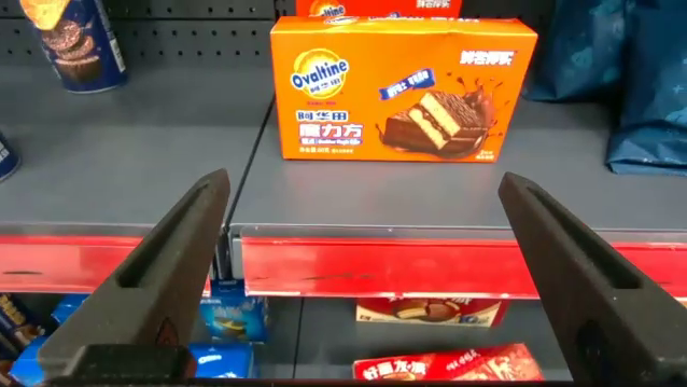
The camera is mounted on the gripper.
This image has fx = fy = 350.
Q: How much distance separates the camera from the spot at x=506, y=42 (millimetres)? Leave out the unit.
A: 248
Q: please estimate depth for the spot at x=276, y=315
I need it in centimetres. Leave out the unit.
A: 68.3
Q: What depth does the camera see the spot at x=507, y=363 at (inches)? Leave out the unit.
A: 19.6
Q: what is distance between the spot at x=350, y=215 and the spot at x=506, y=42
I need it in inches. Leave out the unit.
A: 6.5
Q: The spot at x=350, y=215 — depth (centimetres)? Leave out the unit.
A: 25.7
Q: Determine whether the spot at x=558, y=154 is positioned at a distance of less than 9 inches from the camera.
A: Nope
